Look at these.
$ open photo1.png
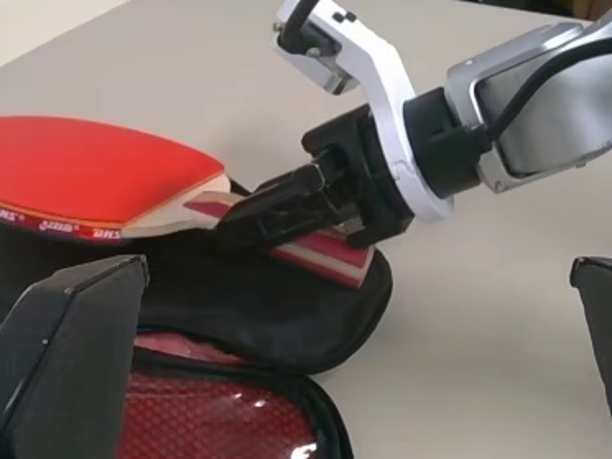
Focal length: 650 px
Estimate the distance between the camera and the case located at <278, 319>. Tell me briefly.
0.298 metres or so.
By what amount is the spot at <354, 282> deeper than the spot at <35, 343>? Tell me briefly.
by 0.243 metres
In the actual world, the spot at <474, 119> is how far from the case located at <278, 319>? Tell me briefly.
Best guess: 0.124 metres.
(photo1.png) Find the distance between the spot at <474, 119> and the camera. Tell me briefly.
Close to 0.251 metres.
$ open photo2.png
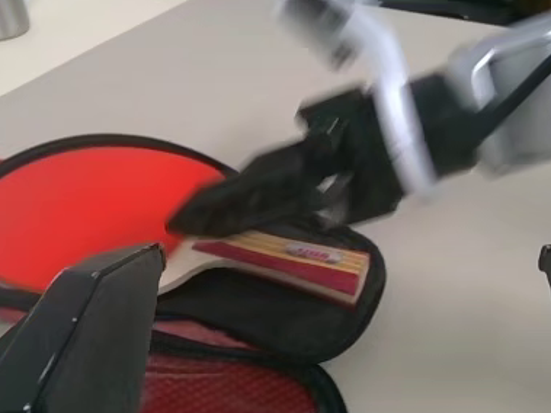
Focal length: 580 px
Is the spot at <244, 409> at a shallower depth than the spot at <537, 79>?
No
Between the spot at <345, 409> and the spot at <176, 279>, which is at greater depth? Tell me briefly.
That would be the spot at <176, 279>.
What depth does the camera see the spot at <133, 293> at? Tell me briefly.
Roughly 0.089 metres from the viewpoint.
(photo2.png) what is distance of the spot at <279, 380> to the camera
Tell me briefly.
0.265 metres from the camera.
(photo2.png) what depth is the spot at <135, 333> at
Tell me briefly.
About 0.091 metres from the camera.
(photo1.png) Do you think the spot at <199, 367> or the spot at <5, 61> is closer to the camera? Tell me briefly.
It looks like the spot at <199, 367> is nearer.
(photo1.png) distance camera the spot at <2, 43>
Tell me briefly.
0.573 metres or so.
